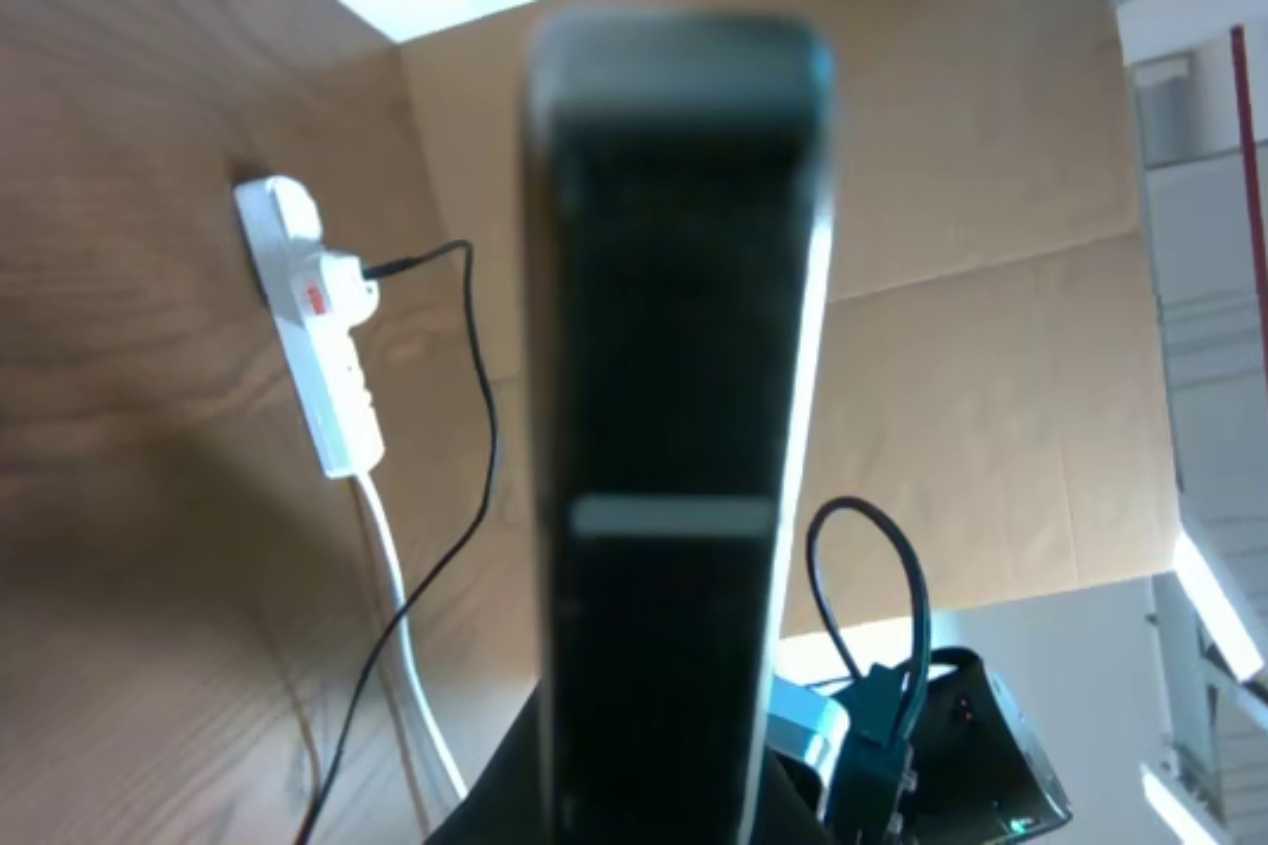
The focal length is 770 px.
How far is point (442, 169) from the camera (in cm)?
94.2
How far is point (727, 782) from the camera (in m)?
0.06
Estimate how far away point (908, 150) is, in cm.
87.3
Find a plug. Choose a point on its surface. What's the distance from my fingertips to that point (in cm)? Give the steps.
Where the fingertips would meet: pixel (632, 691), depth ~ 9.5 cm
Plug: pixel (326, 300), depth ~ 50.7 cm
Forward = object depth - fingertip depth = 50.7 - 9.5 = 41.2 cm
Right of the fingertips ~ -20.6 cm
Down from the fingertips ~ -11.2 cm
Distance = sqrt(forward**2 + right**2 + down**2) = sqrt(41.2**2 + (-20.6)**2 + (-11.2)**2) = 47.4 cm
